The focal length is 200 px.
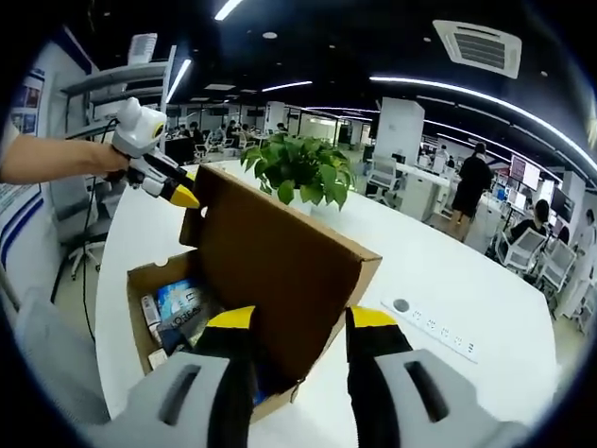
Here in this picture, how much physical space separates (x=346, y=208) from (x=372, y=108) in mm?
5617

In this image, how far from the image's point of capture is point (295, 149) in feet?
1.674

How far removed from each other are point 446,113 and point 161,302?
22.359 ft

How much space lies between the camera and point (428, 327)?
31.3 centimetres

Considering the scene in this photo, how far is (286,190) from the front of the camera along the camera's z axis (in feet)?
1.732

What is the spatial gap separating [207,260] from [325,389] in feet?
0.925

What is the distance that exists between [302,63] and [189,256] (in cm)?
489.1

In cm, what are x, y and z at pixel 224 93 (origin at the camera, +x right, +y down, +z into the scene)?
(-247.1, -432.9, 522.9)

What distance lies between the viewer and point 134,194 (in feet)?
2.596

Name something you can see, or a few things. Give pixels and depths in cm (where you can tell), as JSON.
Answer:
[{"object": "office chair", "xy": [80, 249]}, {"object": "potted green plant", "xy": [299, 168], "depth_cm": 55.7}, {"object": "brown cardboard shoe box", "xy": [139, 282], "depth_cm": 26.7}, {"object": "socket strip", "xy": [427, 320], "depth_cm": 33.0}, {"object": "blue packet", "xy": [177, 299], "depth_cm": 29.2}]

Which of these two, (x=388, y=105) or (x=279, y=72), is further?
(x=388, y=105)

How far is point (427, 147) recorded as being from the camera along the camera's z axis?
15.013 ft

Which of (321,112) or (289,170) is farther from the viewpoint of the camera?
(321,112)

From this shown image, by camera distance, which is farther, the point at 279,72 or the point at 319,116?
the point at 319,116

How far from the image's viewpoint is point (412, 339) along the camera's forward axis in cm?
29.1

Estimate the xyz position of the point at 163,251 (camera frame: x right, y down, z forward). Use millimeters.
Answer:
(-367, 77, 451)

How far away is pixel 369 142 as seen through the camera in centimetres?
523.7

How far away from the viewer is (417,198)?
2597 millimetres
